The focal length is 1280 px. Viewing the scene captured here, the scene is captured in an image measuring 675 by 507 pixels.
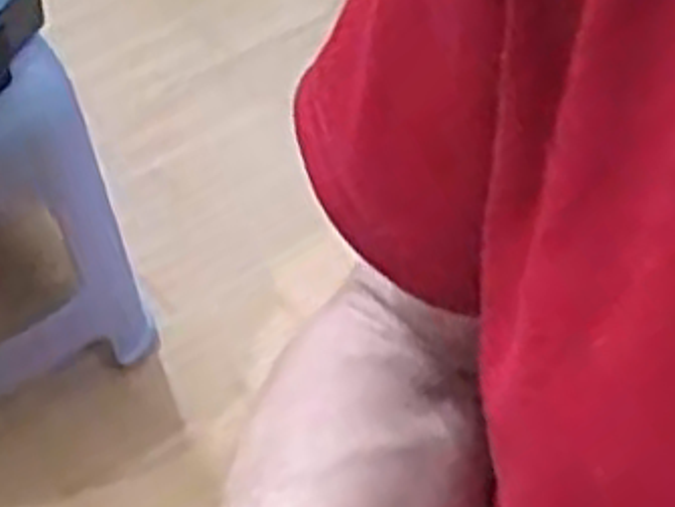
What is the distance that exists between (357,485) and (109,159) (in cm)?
89.9

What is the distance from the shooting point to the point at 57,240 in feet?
3.136

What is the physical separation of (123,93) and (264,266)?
231 millimetres

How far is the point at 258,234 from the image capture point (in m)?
1.202

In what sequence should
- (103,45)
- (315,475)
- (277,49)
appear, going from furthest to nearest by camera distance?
(103,45) > (277,49) > (315,475)

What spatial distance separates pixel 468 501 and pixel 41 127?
23.03 inches

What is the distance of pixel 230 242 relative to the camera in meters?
1.191

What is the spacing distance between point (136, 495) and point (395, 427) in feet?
2.212

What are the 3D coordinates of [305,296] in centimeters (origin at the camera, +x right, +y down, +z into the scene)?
(-3.0, 4.0, 118.9)

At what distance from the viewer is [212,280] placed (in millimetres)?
1169

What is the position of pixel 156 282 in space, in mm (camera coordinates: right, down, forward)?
(-163, 26, 1149)

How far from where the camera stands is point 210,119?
1.256 meters

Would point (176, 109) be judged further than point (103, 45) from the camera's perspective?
No

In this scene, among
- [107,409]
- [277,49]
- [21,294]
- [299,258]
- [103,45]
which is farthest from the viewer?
[103,45]

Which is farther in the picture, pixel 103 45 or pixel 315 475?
pixel 103 45

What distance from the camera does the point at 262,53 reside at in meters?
1.315

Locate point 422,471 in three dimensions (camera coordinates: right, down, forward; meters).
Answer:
(0.024, 0.061, 0.366)

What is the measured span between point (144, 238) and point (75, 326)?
163 mm

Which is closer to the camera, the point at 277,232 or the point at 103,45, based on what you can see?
the point at 277,232

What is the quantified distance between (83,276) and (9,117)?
0.188 metres

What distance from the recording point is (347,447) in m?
0.357

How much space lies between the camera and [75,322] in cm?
102.1

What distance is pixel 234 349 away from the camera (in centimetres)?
112.2
